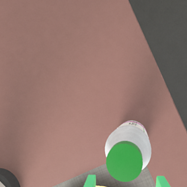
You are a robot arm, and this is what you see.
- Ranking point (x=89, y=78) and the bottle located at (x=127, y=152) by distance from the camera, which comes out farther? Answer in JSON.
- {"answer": "point (x=89, y=78)"}
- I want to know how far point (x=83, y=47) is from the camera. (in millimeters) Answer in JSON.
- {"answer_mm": 301}
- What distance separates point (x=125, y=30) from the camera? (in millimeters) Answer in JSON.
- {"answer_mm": 283}
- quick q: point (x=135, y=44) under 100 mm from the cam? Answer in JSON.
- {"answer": false}
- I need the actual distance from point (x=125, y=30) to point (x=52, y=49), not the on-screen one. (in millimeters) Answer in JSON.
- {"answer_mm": 138}
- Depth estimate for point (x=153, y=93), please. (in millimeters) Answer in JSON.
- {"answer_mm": 260}
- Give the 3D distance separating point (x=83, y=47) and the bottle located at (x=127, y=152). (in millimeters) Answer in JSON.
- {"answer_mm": 219}
